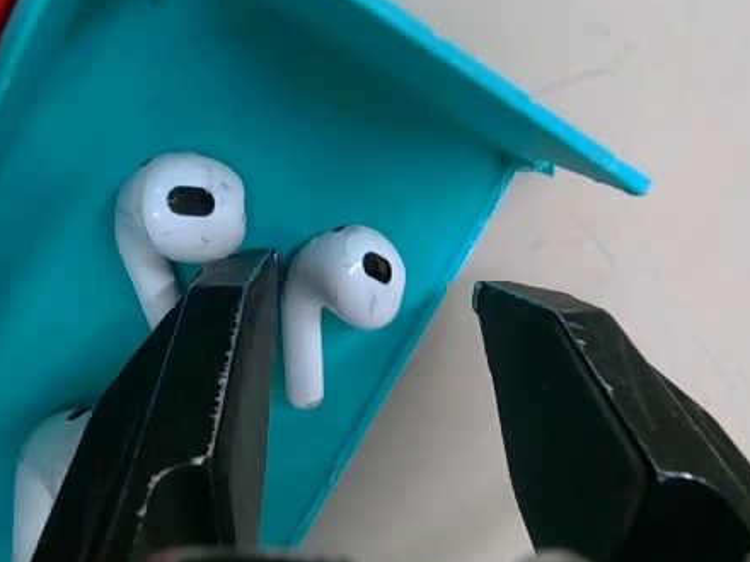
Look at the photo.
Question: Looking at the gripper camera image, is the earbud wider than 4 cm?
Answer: Nope

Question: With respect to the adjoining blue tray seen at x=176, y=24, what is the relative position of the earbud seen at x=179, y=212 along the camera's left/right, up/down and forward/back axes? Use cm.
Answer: right 0.1; down 2.6; back 0.3

